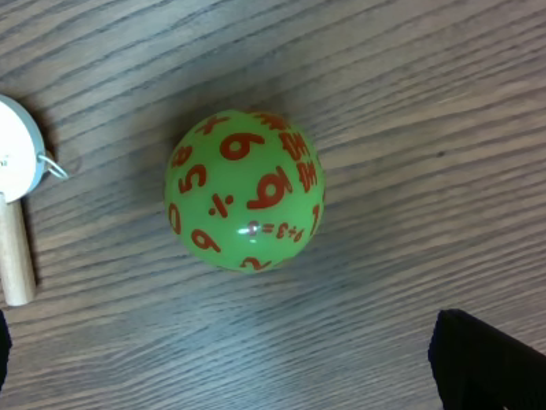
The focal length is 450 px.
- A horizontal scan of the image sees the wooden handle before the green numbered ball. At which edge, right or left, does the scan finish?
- Right
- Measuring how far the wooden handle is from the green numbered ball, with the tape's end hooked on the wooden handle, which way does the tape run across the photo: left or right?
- Right
